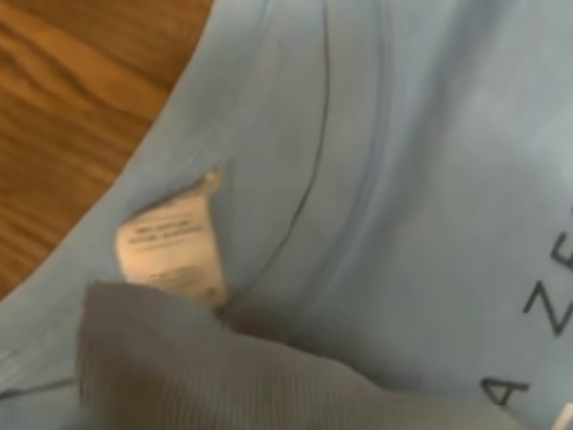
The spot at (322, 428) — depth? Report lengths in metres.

0.087 metres

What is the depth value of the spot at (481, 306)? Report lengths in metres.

0.187 metres

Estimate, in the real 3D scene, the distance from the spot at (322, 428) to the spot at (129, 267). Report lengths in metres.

0.115 metres

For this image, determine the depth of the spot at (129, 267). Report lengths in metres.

0.190 metres

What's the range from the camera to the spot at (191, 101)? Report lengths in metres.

0.190 metres

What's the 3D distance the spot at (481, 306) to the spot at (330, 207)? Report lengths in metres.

0.051 metres

